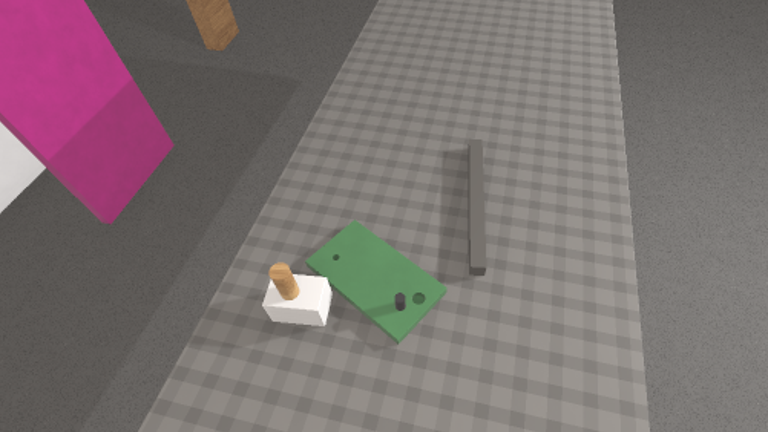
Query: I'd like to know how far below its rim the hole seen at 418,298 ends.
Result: 8 mm
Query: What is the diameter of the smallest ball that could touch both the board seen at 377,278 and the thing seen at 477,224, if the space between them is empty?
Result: 39 mm
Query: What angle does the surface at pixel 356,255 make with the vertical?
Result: 90 degrees
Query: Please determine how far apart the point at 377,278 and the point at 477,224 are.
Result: 152 mm
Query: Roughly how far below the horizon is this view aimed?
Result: 52 degrees
